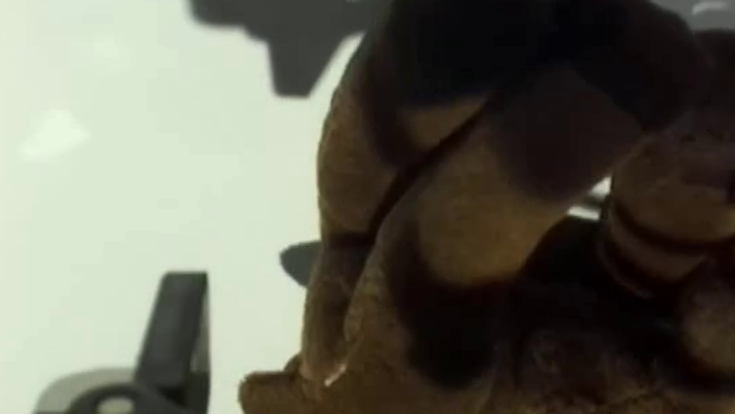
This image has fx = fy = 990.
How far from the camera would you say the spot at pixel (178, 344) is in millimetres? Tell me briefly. The depth is 130 mm.
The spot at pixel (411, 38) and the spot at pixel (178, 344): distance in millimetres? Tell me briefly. Approximately 74 mm.
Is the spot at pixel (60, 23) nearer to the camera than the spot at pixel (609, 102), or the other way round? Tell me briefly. Should be the spot at pixel (609, 102).
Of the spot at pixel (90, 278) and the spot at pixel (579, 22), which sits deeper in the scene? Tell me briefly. The spot at pixel (90, 278), by depth.
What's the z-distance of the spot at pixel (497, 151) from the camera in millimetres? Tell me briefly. It's roughly 178 mm from the lens.
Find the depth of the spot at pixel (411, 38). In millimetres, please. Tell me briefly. It's about 177 mm away.
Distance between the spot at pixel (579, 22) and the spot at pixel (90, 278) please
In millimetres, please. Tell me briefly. Roughly 147 mm in a straight line.
